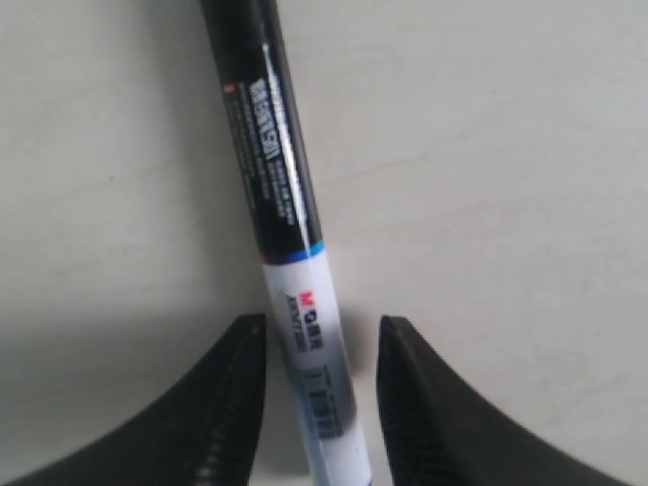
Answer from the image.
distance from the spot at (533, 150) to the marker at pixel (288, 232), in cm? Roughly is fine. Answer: Around 6 cm.
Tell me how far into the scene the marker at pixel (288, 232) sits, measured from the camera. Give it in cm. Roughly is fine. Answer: 11 cm, roughly.
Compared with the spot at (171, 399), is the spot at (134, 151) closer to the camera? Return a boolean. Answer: false
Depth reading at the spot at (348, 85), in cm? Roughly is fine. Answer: I'd estimate 11 cm.
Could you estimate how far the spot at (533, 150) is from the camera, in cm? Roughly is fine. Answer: Roughly 12 cm from the viewpoint.
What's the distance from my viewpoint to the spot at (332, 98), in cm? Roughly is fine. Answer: It's 11 cm away.
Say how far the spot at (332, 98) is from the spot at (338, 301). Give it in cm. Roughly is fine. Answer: approx 5 cm
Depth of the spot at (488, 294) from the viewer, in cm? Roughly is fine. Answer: It's about 12 cm away.
